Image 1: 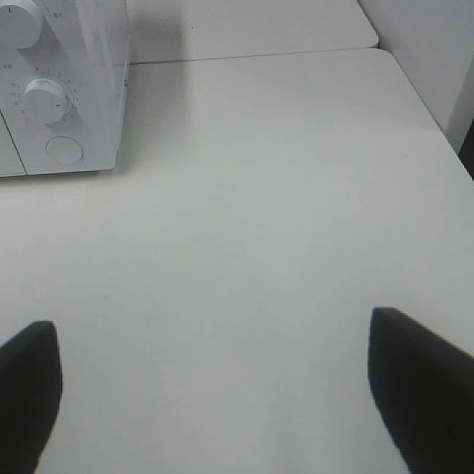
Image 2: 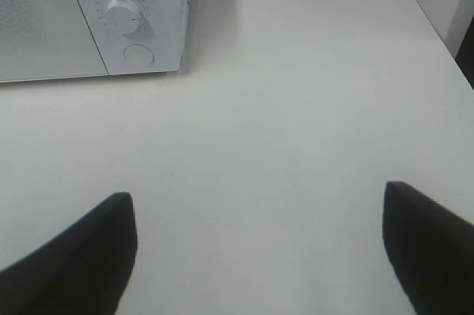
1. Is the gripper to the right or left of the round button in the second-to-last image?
right
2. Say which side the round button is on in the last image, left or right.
left
